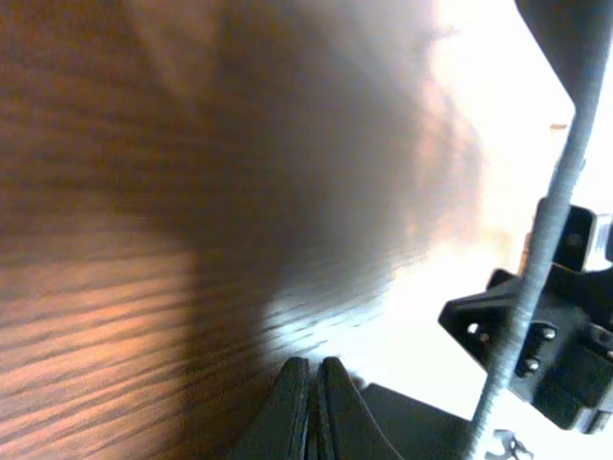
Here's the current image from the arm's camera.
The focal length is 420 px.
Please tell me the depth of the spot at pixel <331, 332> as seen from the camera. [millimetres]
That's 230 millimetres.
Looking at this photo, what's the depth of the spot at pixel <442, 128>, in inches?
Depth: 12.8 inches.
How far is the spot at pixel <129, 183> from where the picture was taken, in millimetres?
Maybe 109 millimetres.
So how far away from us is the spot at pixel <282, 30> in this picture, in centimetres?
The depth is 14.7 centimetres.
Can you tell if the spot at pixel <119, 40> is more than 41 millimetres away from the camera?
yes
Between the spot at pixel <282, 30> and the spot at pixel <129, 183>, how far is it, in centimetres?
About 8.0 centimetres, straight-line.
